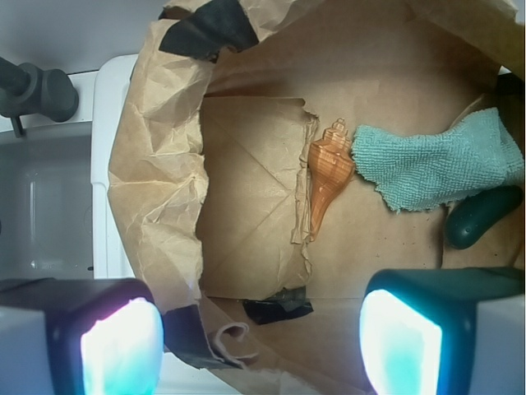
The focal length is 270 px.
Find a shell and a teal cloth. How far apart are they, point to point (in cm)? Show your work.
Shell: at (329, 169), depth ≈ 17.9 cm
Teal cloth: at (436, 160), depth ≈ 16.5 cm
Gap across the image ≈ 6.6 cm
Depth gap = 17.9 - 16.5 = 1.4 cm
Straight-line distance = sqrt(gap across the image^2 + depth gap^2) = sqrt(6.6^2 + 1.4^2) = 6.7 cm
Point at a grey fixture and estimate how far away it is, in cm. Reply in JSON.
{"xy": [38, 90], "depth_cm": 20.5}
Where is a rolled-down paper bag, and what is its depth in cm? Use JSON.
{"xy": [155, 189], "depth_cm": 11.1}
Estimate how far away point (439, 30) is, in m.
0.167
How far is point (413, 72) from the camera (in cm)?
19.4
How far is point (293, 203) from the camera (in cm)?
20.1
